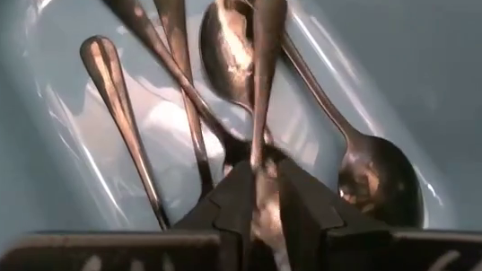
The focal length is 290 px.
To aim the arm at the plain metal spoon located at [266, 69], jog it 0.006 metres right and 0.029 metres up.
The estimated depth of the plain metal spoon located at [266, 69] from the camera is 0.153 metres.
